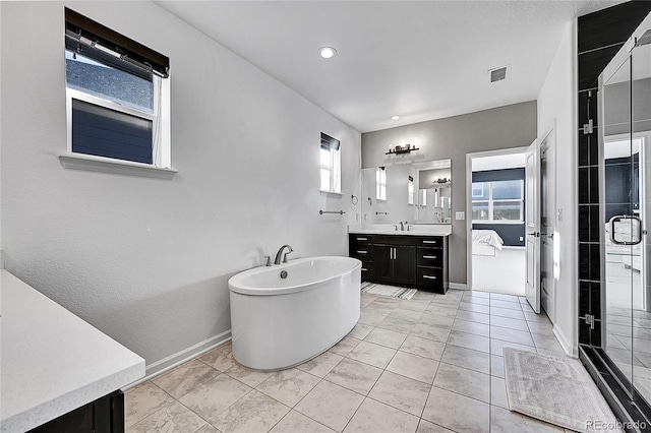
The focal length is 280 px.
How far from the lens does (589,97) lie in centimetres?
210

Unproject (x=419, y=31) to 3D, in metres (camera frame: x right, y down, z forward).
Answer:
(0.77, -1.51, 2.26)

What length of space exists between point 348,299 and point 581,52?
2.70 metres

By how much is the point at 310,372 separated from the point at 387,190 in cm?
348

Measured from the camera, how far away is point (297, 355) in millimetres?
2049

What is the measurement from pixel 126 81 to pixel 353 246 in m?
3.52

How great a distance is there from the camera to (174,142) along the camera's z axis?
2.08 meters

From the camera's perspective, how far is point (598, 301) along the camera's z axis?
208 centimetres

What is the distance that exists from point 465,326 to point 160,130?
3.23 metres

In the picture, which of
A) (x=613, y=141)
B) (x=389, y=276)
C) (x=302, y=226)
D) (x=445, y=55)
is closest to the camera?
(x=613, y=141)

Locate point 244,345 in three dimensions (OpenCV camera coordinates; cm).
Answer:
(-59, 94, 203)

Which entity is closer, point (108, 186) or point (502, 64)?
point (108, 186)

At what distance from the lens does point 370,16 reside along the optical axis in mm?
2098

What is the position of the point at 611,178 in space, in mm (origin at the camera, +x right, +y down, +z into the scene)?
(2026, -270, 1960)

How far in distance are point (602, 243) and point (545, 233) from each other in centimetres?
102

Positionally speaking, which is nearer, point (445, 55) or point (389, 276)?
point (445, 55)

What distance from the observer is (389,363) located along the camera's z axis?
6.85 feet

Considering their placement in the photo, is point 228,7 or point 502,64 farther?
point 502,64

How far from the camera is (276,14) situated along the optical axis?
6.80 ft

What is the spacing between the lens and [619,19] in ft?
6.57

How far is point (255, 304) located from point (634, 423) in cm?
218

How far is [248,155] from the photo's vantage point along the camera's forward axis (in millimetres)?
2682

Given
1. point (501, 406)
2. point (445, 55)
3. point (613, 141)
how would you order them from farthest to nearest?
point (445, 55) → point (613, 141) → point (501, 406)
